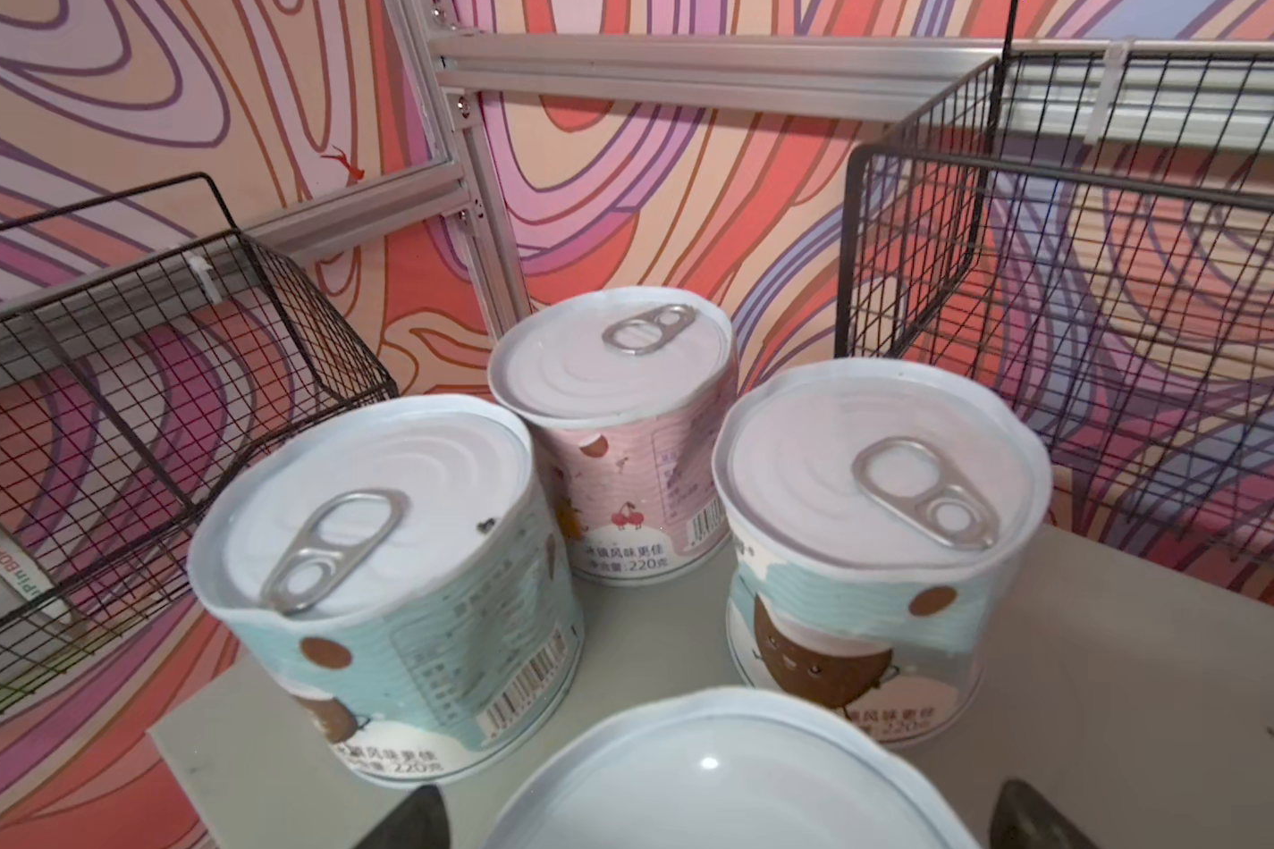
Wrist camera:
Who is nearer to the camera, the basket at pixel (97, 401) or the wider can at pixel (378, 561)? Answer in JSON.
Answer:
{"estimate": "wider can"}
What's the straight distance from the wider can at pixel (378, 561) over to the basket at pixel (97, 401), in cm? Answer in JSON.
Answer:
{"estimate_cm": 40.0}
